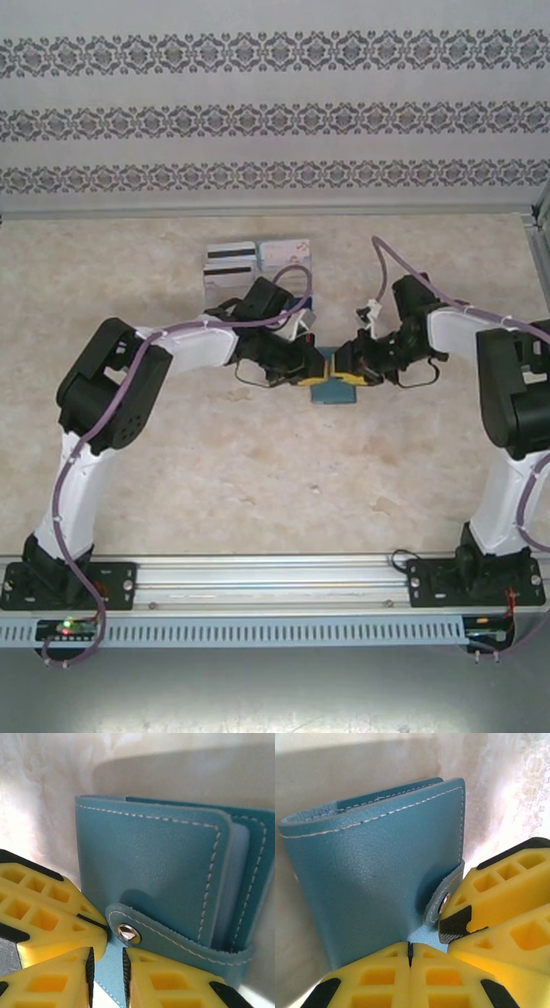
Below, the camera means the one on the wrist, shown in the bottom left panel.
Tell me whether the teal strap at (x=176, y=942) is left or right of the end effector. right
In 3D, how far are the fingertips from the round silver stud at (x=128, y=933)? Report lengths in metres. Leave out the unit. 0.016
